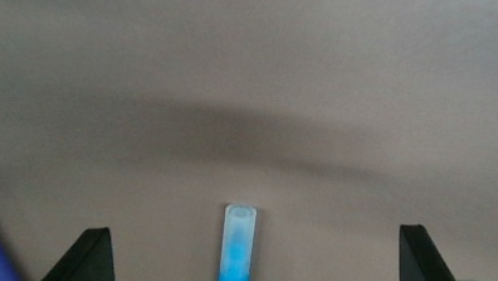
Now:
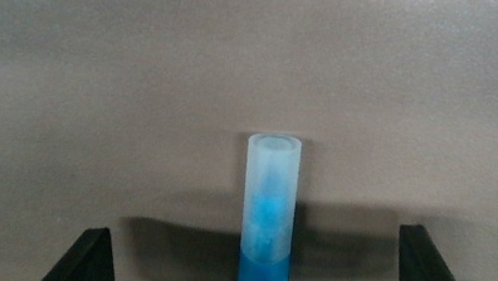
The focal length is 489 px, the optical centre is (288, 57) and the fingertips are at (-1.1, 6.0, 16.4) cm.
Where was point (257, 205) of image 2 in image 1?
[229, 248]
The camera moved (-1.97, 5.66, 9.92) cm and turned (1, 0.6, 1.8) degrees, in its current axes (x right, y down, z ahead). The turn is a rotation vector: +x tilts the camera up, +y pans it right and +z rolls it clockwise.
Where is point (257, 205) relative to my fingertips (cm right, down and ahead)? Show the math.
In image 1: (229, 248)
Lens distortion: small
With the camera's turn undone = (229, 248) rotated by (-1, -0.6, -1.8) degrees = (230, 260)
Parallax in y = 260 - 205 = 55 px
Pixels from centre = 260 - 57 = 203 px
Depth = (focal length · move down - pixels from centre · move ahead) / parallax = (489 · 5.66 - 203 · 9.92) / 55 = (2767.74 - 2013.76) / 55 = 753.98 / 55 = 13.7 cm
Right of the camera = (x - centre x) · depth / focal length = (257 - 288) · 13.7 / 489 = -0.9 cm
Down from the camera = (y - centre y) · depth / focal length = (205 - 57) · 13.7 / 489 = 4.1 cm
From the fingertips = (right, down, depth) - fingertips = (-0.9, 4.1, 13.7) - (-1.1, 6.0, 16.4) = (0.2, -1.9, -2.7) cm
Would closing now pinch that exact spot? no
